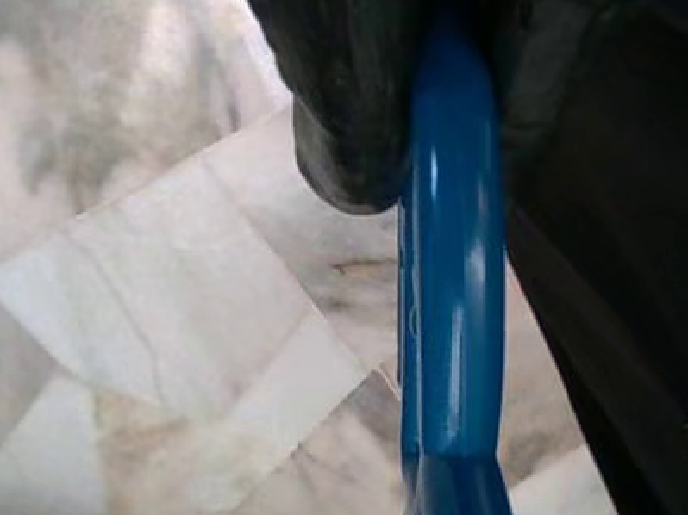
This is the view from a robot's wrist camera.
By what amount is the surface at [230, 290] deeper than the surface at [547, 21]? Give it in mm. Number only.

752

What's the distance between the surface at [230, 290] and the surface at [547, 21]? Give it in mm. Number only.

768

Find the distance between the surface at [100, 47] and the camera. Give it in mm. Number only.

845

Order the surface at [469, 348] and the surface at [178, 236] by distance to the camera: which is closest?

surface at [469, 348]

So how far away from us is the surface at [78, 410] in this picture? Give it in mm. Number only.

890

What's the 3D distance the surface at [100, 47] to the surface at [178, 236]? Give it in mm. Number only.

256

